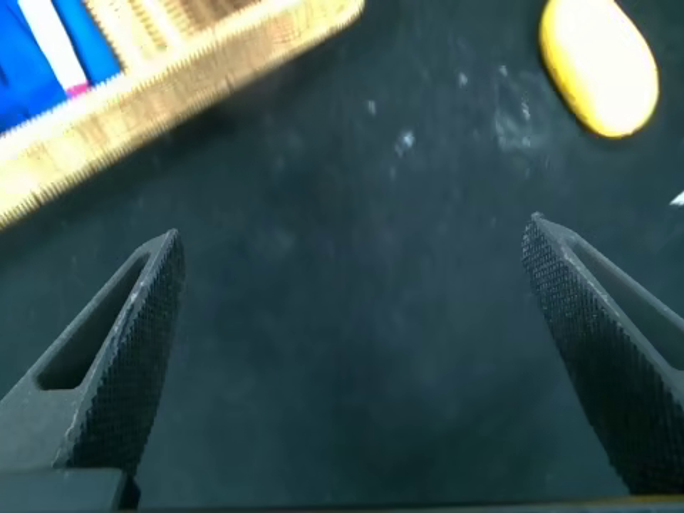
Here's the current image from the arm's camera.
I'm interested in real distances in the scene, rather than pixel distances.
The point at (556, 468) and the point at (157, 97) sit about 14.0 inches from each other.
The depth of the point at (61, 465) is 2.5 inches.
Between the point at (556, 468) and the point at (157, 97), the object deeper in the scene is the point at (556, 468).
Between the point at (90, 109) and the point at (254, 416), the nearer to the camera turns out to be the point at (90, 109).
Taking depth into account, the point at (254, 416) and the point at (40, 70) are 9.5 inches apart.
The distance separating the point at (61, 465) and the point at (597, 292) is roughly 3.8 inches.
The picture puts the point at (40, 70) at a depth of 10.0 inches.
